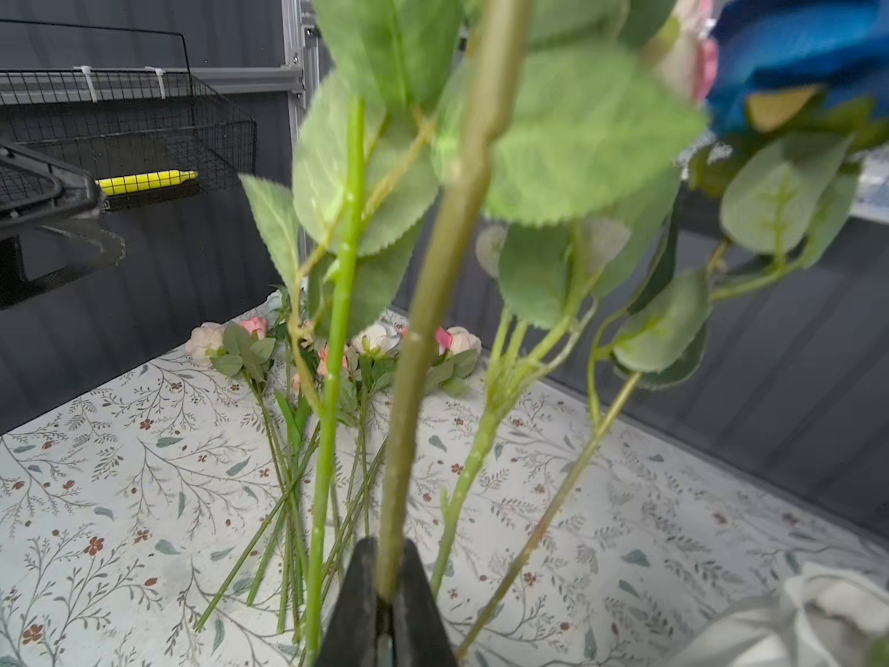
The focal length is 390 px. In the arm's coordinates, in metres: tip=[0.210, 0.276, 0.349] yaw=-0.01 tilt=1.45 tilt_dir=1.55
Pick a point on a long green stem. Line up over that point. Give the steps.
Long green stem: pixel (355, 126)
Going straight down, the gripper lands at: (383, 561)
Offset right in the picture ≈ -0.011 m
Offset up in the picture ≈ 0.056 m
Picture right, in the arm's axes = (cos(yaw), sin(yaw)) = (cos(-0.01), sin(-0.01)) = (1.000, -0.010)
Picture up, in the arm's axes = (-sin(yaw), cos(yaw)) = (0.010, 1.000)
Move = offset right × picture right + offset up × picture up = -0.011 × (1.000, -0.010) + 0.056 × (0.010, 1.000) = (-0.010, 0.056) m
New position = tip + move = (0.210, 0.276) + (-0.010, 0.056) = (0.200, 0.332) m
Length of the move = √((-0.010)² + 0.056²) = 0.057 m
Lined up before the move (within 0.02 m)? 0.057 ≥ 0.02, so no
